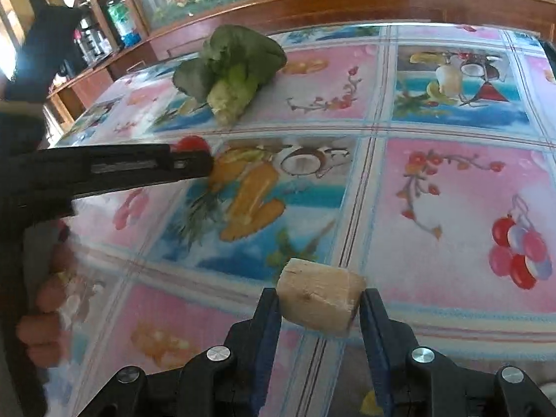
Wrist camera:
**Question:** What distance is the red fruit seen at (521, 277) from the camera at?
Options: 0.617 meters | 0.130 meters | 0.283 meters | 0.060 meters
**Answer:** 0.130 meters

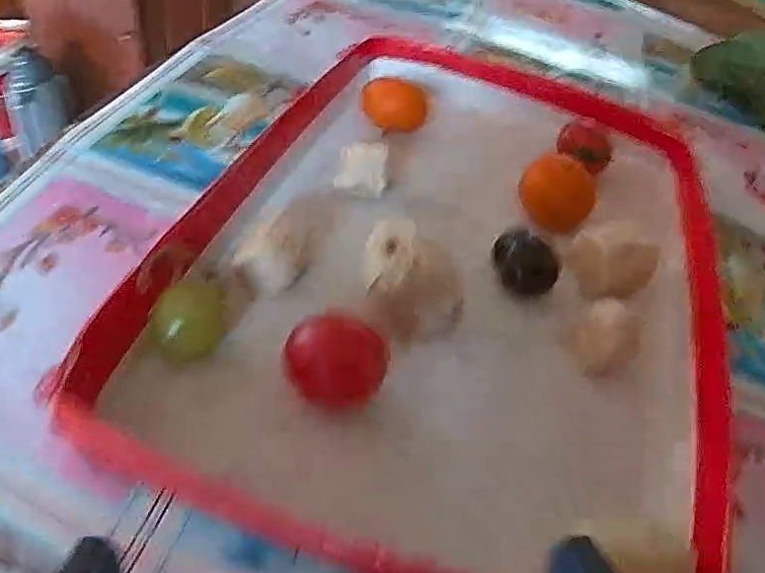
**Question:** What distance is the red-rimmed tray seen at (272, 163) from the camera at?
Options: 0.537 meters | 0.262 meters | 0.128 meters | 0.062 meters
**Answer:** 0.262 meters

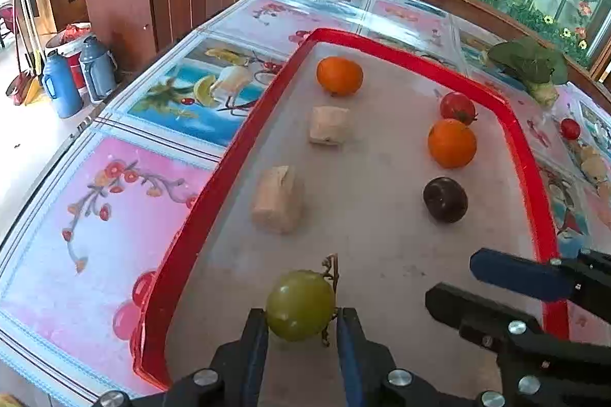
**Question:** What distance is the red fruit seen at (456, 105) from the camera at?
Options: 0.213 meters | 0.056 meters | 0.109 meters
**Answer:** 0.213 meters

